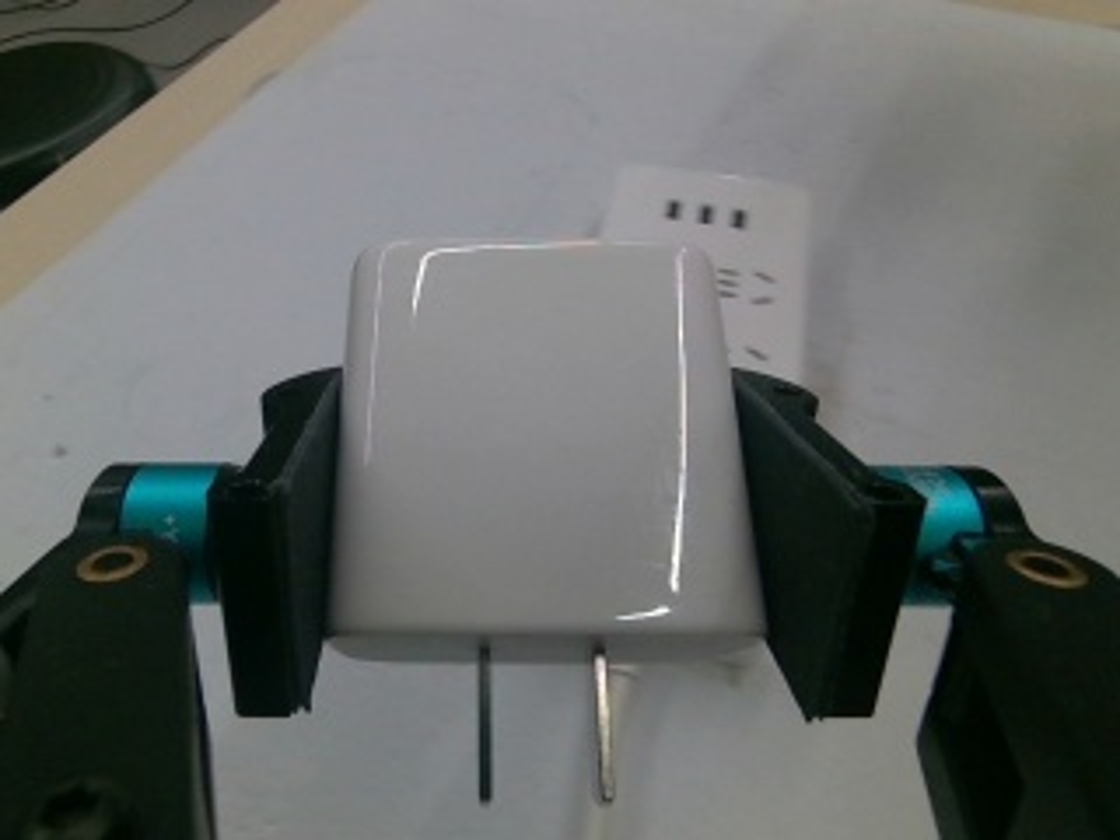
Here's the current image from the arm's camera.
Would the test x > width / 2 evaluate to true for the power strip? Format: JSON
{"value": "yes"}
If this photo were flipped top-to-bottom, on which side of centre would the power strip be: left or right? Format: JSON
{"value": "right"}
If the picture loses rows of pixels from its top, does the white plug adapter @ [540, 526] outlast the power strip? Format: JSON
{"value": "yes"}
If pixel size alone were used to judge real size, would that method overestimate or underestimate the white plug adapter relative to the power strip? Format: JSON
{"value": "overestimate"}
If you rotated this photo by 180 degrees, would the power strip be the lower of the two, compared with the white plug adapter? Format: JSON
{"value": "yes"}
